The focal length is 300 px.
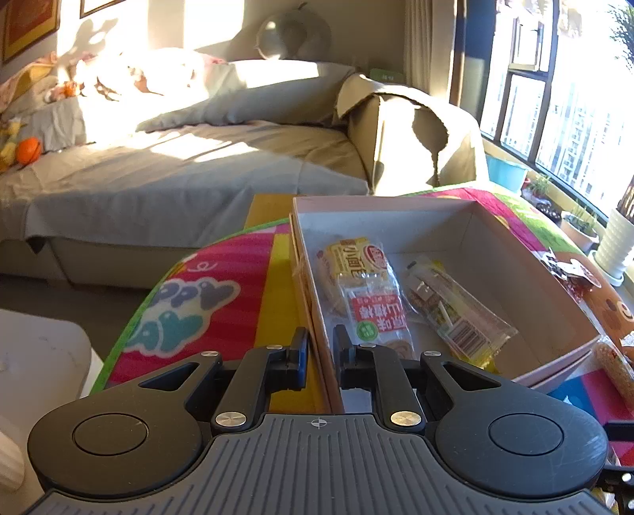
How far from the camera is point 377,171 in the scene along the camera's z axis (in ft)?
2.23

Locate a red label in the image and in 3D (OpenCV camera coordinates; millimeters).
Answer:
(377, 313), at (40, 35, 196)

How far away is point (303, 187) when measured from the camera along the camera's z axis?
0.69m

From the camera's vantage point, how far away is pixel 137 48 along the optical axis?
102.7 cm

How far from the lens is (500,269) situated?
0.765 ft

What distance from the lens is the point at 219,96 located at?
1046mm

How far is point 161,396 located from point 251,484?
0.04 meters

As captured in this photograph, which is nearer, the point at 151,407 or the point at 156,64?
the point at 151,407

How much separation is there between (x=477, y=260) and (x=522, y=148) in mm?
3295

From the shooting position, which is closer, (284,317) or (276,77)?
(284,317)

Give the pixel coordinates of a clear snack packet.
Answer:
(460,313)

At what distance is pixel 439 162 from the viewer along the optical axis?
65.2 cm

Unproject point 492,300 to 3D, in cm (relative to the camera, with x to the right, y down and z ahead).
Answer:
(16.0, 3.5, 23.8)

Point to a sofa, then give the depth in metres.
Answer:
(178, 159), 0.746 metres

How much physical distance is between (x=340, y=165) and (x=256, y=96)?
0.61 metres

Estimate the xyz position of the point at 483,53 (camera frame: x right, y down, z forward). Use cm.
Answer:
(70.4, -89.2, 88.3)

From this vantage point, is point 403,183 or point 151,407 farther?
point 403,183

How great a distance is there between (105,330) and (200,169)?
597 millimetres

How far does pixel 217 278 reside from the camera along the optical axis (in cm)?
25.7

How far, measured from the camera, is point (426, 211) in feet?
0.86
